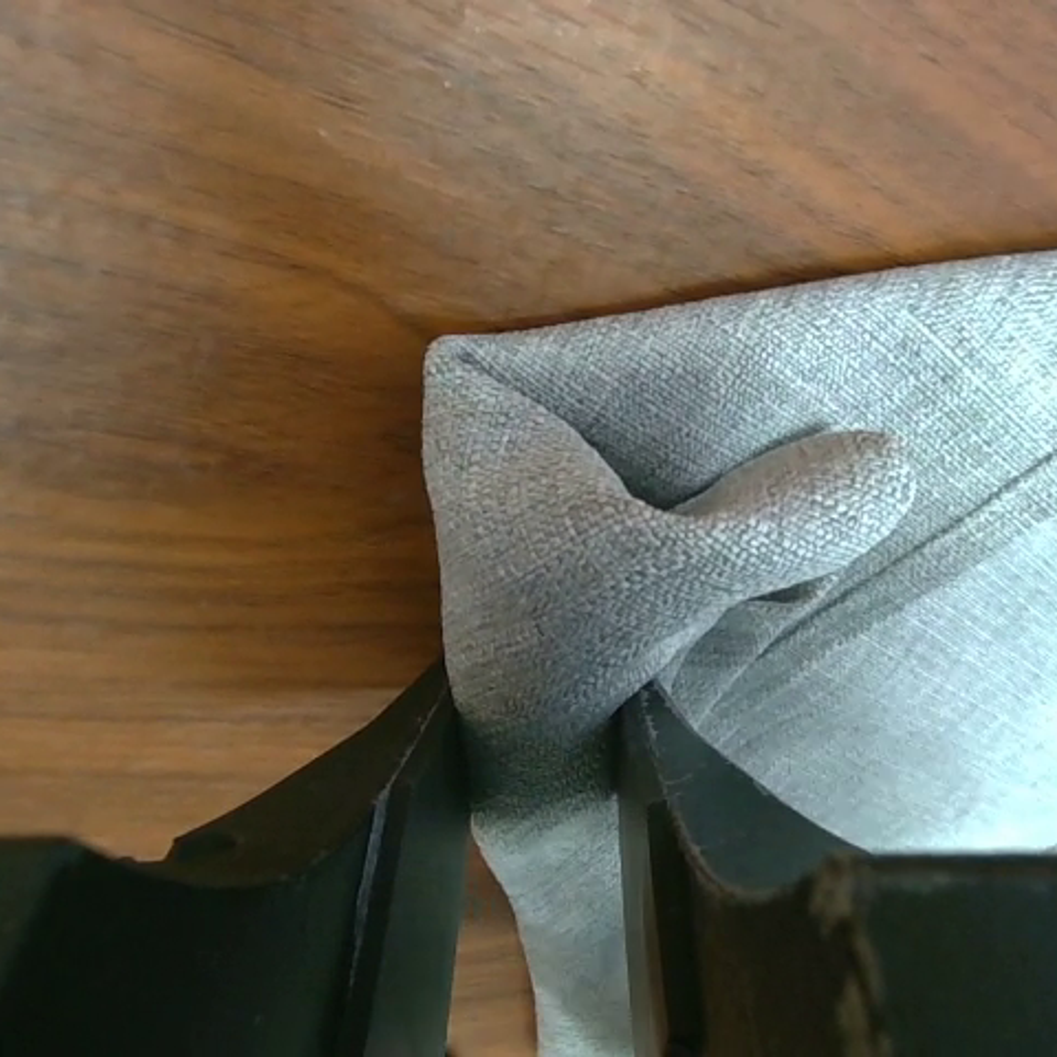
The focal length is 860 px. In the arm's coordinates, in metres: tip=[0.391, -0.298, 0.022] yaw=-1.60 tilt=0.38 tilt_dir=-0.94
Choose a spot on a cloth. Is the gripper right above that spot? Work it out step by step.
Cloth: pixel (928, 529)
Where the gripper would land: (546, 677)
Gap right in the image: about 0.075 m
Gap up in the image: about 0.015 m
Image right, in the arm's axes = (cos(yaw), sin(yaw)) = (cos(-1.60), sin(-1.60)) = (-0.029, -1.000)
Image up, in the arm's axes = (-sin(yaw), cos(yaw)) = (1.000, -0.029)
Move = gap right * image right + gap up * image up = 0.075 * (-0.029, -1.000) + 0.015 * (1.000, -0.029) = (0.013, -0.075) m
New position = tip + move = (0.391, -0.298) + (0.013, -0.075) = (0.404, -0.373) m
Distance to move = sqrt(0.013^2 + (-0.075)^2) = 0.076 m
Lined up (within 0.02 m)? 0.076 >= 0.02, so no
